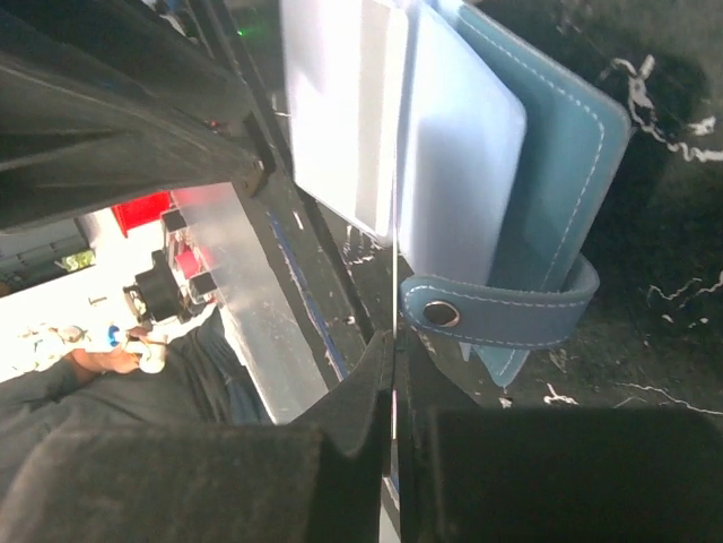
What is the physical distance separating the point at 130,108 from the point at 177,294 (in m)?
0.94

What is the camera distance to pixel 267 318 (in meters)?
0.54

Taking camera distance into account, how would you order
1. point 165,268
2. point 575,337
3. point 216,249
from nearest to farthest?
point 575,337 → point 216,249 → point 165,268

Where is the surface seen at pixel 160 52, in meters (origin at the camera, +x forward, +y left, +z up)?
(0.160, 0.063, 0.069)

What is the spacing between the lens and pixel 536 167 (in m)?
0.12

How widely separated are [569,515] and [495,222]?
10.4cm

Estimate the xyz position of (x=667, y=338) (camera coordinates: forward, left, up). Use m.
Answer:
(0.121, -0.080, -0.018)

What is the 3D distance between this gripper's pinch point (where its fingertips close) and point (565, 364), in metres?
0.07

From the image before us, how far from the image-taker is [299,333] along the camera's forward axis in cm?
44.3

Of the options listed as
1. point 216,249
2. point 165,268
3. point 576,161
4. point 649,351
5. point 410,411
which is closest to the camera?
point 410,411

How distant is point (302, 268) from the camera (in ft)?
1.24

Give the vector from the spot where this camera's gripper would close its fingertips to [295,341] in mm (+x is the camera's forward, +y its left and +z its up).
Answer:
(324, 67, -47)

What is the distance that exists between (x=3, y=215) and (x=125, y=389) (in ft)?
3.72

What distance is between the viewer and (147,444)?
0.03 metres

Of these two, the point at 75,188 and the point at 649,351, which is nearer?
the point at 649,351

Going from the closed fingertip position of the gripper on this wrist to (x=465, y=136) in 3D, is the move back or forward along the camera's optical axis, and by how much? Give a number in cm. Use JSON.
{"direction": "back", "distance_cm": 2.1}

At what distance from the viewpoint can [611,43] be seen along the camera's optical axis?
0.344 ft

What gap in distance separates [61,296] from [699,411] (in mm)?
2265

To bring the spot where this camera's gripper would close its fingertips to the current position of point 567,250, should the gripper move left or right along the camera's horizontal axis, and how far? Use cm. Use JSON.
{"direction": "right", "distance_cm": 4.5}

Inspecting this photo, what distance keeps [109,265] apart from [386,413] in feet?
7.41

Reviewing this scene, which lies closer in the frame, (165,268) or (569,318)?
(569,318)

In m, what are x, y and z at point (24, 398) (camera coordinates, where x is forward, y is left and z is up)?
(1.103, 0.721, -0.273)

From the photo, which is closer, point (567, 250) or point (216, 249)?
point (567, 250)

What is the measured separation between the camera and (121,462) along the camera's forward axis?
33 mm

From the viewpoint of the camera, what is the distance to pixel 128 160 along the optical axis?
156mm

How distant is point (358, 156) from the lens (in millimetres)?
184

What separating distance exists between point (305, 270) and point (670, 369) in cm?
28.0
